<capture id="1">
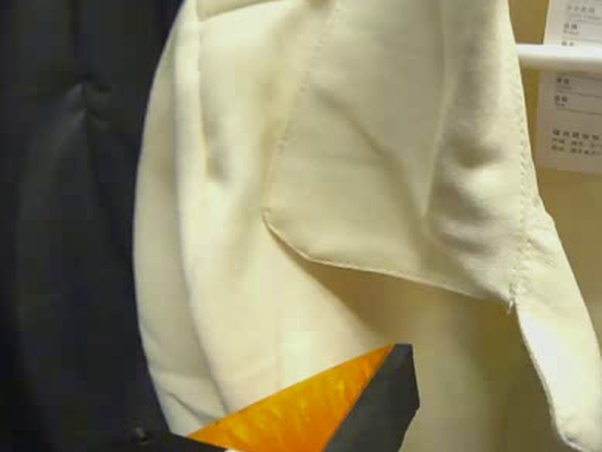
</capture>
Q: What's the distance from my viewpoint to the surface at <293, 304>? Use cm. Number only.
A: 17.2
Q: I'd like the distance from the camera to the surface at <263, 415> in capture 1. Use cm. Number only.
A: 11.7
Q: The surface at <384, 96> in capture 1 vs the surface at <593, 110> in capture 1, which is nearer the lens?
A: surface at <593, 110> in capture 1
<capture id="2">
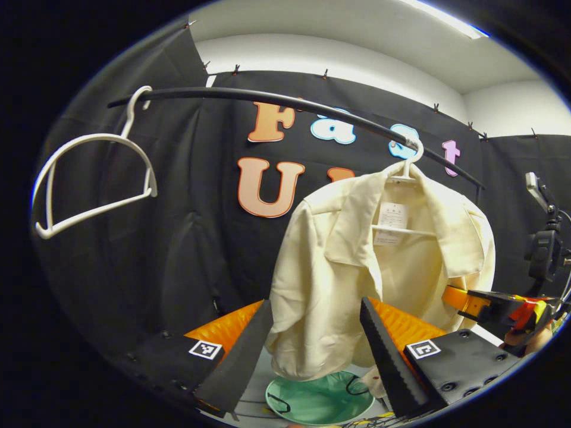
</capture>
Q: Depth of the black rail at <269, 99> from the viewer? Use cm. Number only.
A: 20.0
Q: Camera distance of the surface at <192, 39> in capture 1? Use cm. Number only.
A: 16.5
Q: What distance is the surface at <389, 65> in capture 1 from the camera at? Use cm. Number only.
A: 13.2
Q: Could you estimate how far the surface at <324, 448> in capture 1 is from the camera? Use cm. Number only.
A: 10.2
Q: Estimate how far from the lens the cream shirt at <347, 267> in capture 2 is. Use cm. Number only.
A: 29.3
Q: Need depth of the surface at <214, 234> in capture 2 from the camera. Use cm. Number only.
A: 94.7
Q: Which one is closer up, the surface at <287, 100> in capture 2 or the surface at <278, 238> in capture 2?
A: surface at <287, 100> in capture 2
